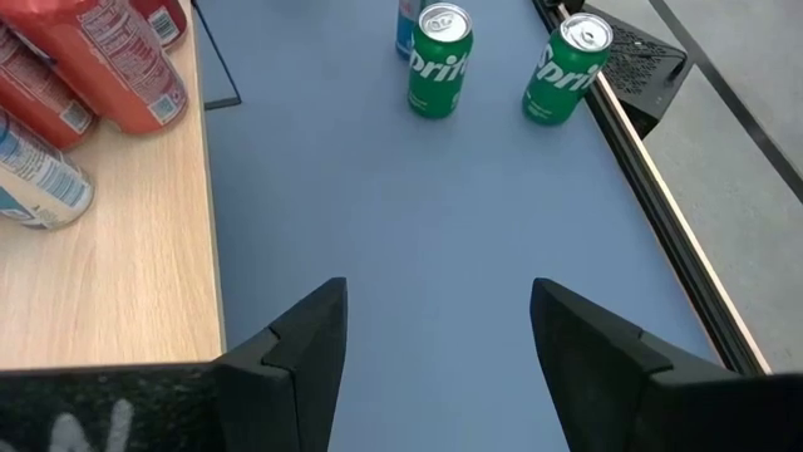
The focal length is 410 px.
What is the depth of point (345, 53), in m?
0.55
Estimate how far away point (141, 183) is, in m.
0.30
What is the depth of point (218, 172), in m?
0.47
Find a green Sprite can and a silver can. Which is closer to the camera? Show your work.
Green Sprite can: pixel (442, 33), depth: about 40.8 cm
Silver can: pixel (45, 186), depth: about 24.8 cm
Comparison: 24.8 < 40.8
Answer: silver can
